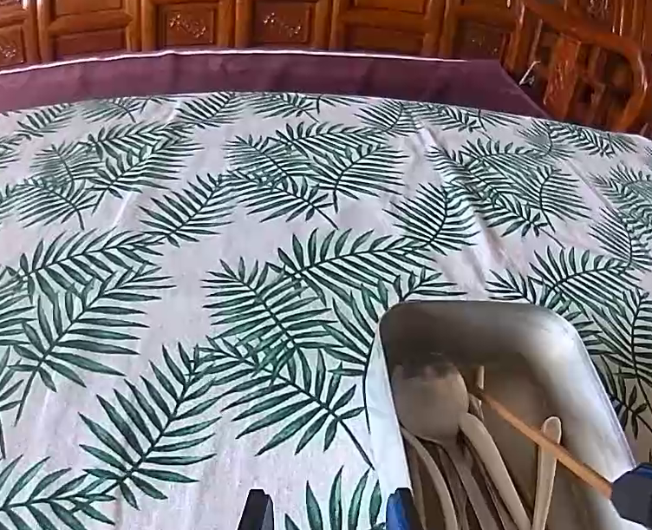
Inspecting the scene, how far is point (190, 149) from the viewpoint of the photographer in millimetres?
522

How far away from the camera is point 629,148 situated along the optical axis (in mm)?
696

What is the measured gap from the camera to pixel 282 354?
0.324m

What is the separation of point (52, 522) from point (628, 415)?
0.360 meters

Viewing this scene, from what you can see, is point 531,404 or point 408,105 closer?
point 531,404

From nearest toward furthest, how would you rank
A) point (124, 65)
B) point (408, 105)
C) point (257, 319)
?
1. point (257, 319)
2. point (408, 105)
3. point (124, 65)

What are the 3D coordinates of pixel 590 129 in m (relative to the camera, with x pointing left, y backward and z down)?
(-0.377, -0.696, -0.213)

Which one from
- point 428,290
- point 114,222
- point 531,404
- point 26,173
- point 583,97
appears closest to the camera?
point 531,404

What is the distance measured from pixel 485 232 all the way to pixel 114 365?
0.318 metres

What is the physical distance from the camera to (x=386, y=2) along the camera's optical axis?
1.188 metres

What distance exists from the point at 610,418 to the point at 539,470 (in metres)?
0.050

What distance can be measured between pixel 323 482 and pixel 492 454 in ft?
0.296

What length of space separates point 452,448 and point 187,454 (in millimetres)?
143

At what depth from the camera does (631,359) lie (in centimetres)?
35.4

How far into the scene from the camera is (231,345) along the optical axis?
0.326 m

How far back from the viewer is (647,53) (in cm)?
75.5

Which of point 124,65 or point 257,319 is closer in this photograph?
point 257,319

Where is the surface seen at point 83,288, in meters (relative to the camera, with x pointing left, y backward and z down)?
(0.171, -0.352, 0.011)

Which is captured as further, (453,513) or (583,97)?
(583,97)

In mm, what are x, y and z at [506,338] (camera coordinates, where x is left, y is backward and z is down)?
(-111, -313, 43)

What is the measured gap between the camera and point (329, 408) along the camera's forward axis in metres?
0.296

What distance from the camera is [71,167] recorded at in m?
0.487

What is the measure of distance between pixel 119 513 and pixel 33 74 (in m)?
1.148
